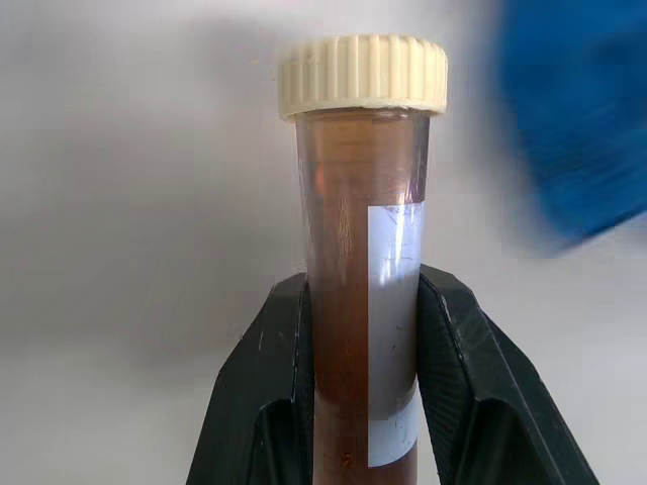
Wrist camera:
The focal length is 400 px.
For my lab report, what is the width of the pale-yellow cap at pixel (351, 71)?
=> 1.2 cm
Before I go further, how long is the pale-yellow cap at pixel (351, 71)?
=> 3.2 cm
